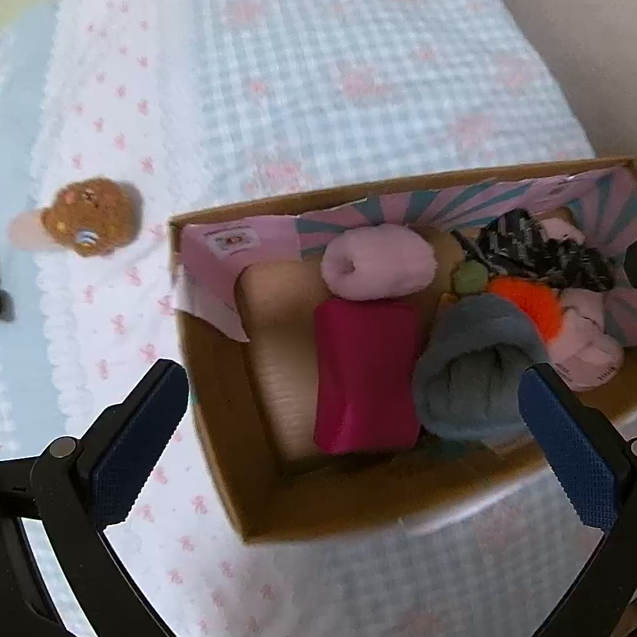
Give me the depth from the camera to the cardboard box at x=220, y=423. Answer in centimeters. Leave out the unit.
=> 18.2
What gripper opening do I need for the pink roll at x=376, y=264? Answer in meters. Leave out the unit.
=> 0.044
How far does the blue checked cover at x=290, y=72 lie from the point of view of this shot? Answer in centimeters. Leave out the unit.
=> 32.8
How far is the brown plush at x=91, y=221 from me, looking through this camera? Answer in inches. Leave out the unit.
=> 9.5
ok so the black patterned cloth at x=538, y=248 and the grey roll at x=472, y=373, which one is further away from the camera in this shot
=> black patterned cloth
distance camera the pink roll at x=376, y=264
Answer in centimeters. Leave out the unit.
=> 22.9
